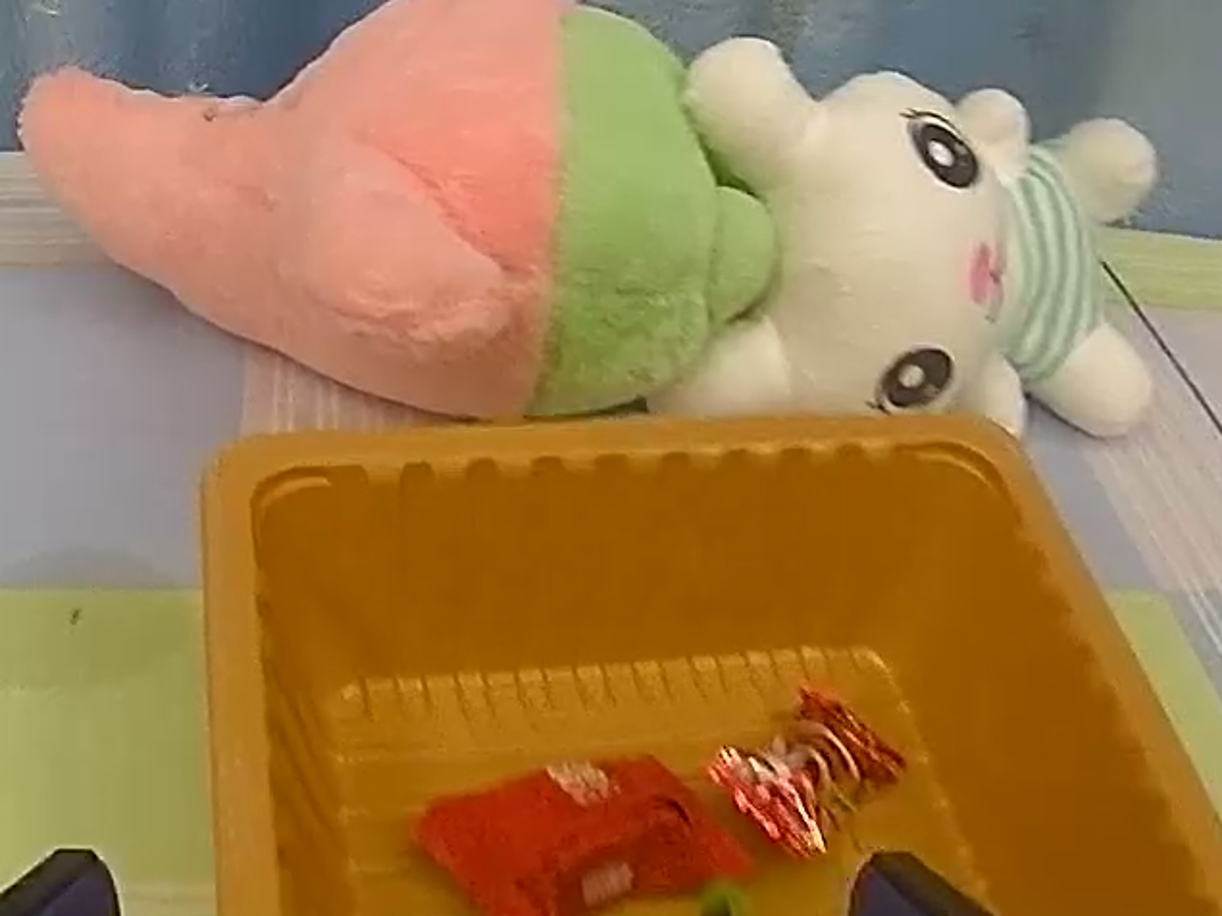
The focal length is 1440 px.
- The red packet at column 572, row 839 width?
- 1.4in
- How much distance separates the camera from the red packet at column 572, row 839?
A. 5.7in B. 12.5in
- B
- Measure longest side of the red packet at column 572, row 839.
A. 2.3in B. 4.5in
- A
